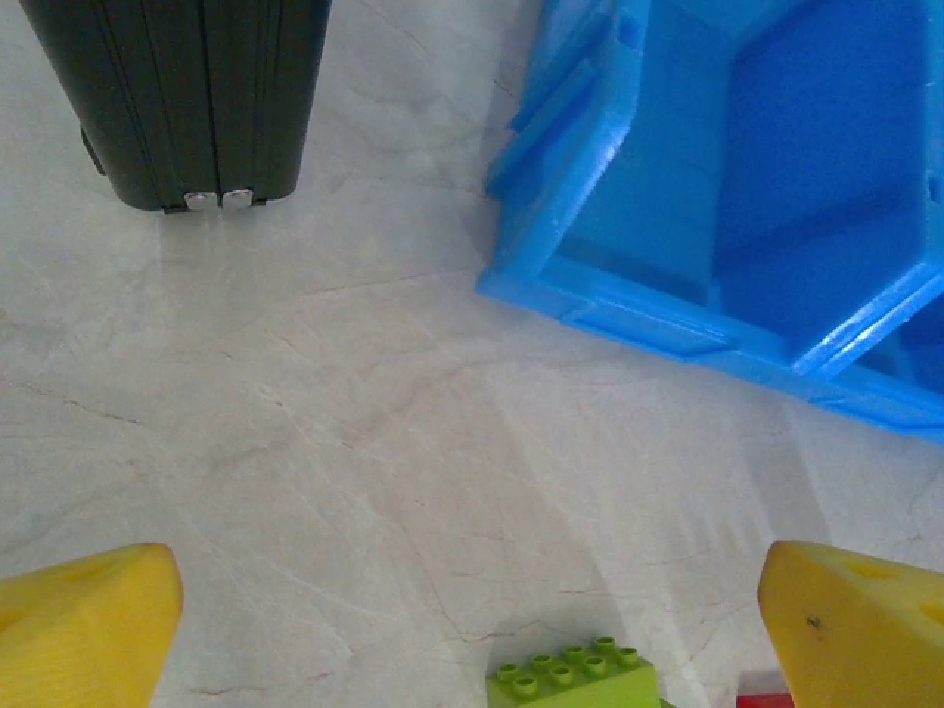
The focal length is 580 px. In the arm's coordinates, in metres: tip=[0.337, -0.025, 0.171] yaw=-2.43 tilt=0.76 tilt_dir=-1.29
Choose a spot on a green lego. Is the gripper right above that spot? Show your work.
Green lego: at (605, 674)
Spot straight below the gripper: (325, 522)
Offset right in the image ≈ 0.110 m
Offset up in the image ≈ -0.061 m
Image right, in the arm's axes = (cos(yaw), sin(yaw)) = (cos(-2.43), sin(-2.43)) = (-0.757, -0.653)
Image up, in the arm's axes = (-sin(yaw), cos(yaw)) = (0.653, -0.757)
Move = offset right * image right + offset up * image up = 0.110 * (-0.757, -0.653) + (-0.061) * (0.653, -0.757) = (-0.123, -0.026) m
Target = tip + move = (0.337, -0.025) + (-0.123, -0.026) = (0.214, -0.051) m
Distance to move = sqrt((-0.123)^2 + (-0.026)^2) = 0.126 m
Lined up (within 0.02 m)? 0.126 >= 0.02, so no
